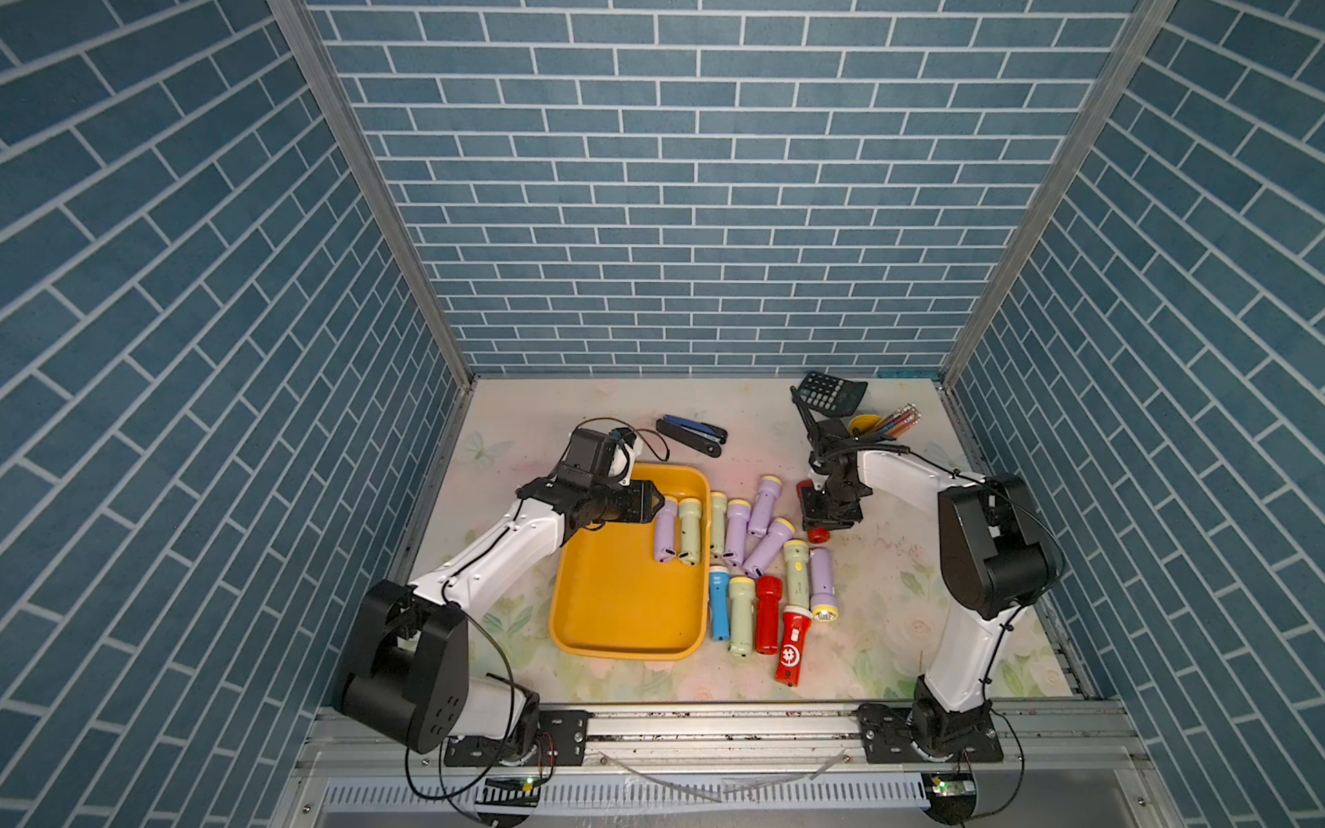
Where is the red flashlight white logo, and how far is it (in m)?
(796, 625), 0.831 m
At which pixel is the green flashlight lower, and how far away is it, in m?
(741, 589), 0.855 m
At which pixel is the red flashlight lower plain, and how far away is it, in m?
(767, 602), 0.860 m
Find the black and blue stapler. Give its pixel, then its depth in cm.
(706, 438), 110.1 cm
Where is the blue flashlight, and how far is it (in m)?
(720, 576), 0.881 m
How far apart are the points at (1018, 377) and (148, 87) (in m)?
1.35
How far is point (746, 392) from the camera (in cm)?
122.5
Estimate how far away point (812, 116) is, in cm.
83.4
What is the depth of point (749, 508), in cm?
97.7
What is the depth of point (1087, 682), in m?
0.85
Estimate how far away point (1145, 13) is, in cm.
71.6
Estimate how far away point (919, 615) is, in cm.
87.7
